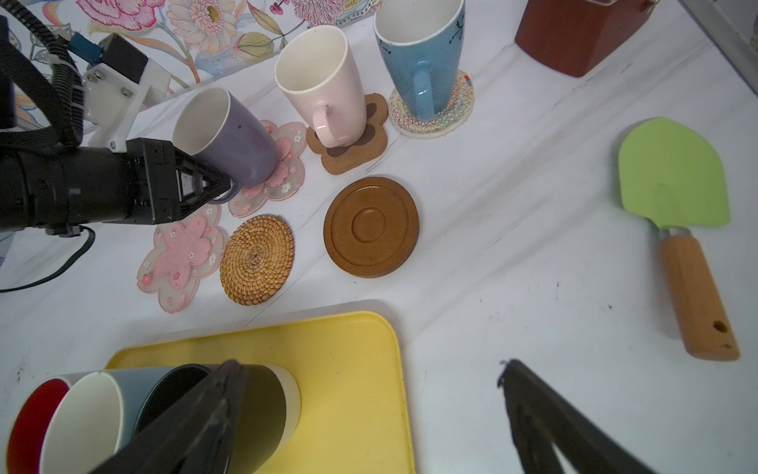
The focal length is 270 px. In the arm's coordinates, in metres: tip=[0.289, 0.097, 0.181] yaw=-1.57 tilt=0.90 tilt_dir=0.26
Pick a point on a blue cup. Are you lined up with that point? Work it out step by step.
Blue cup: pixel (419, 27)
Going straight down, the gripper lands at: (422, 354)
Offset right in the image ≈ 0.030 m
Offset up in the image ≈ 0.293 m
Image right, in the arm's axes = (cos(yaw), sin(yaw)) = (cos(-1.57), sin(-1.57)) = (0.001, -1.000)
Image up, in the arm's axes = (-sin(yaw), cos(yaw)) = (1.000, 0.001)
Move = offset right × image right + offset up × image up = 0.030 × (0.001, -1.000) + 0.293 × (1.000, 0.001) = (0.293, -0.030) m
Goal = tip + move = (0.289, 0.097) + (0.293, -0.030) = (0.582, 0.067) m
Length of the move = √(0.293² + (-0.030)²) = 0.295 m
Lined up (within 0.02 m)? 0.295 ≥ 0.02, so no
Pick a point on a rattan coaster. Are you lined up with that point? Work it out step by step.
Rattan coaster: pixel (259, 254)
Going straight down, the gripper lands at: (422, 354)
Offset right in the image ≈ -0.194 m
Offset up in the image ≈ 0.105 m
Image right, in the arm's axes = (cos(yaw), sin(yaw)) = (cos(-1.57), sin(-1.57)) = (0.001, -1.000)
Image up, in the arm's axes = (-sin(yaw), cos(yaw)) = (1.000, 0.001)
Move = offset right × image right + offset up × image up = -0.194 × (0.001, -1.000) + 0.105 × (1.000, 0.001) = (0.105, 0.194) m
Goal = tip + move = (0.289, 0.097) + (0.105, 0.194) = (0.394, 0.291) m
Length of the move = √(0.105² + 0.194²) = 0.221 m
Lined up (within 0.02 m)? 0.221 ≥ 0.02, so no
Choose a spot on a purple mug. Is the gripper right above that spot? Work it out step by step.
Purple mug: pixel (219, 132)
Going straight down, the gripper lands at: (422, 354)
Offset right in the image ≈ -0.182 m
Offset up in the image ≈ 0.200 m
Image right, in the arm's axes = (cos(yaw), sin(yaw)) = (cos(-1.57), sin(-1.57)) = (0.001, -1.000)
Image up, in the arm's axes = (-sin(yaw), cos(yaw)) = (1.000, 0.001)
Move = offset right × image right + offset up × image up = -0.182 × (0.001, -1.000) + 0.200 × (1.000, 0.001) = (0.200, 0.182) m
Goal = tip + move = (0.289, 0.097) + (0.200, 0.182) = (0.489, 0.279) m
Length of the move = √(0.200² + 0.182²) = 0.270 m
Lined up (within 0.02 m)? 0.270 ≥ 0.02, so no
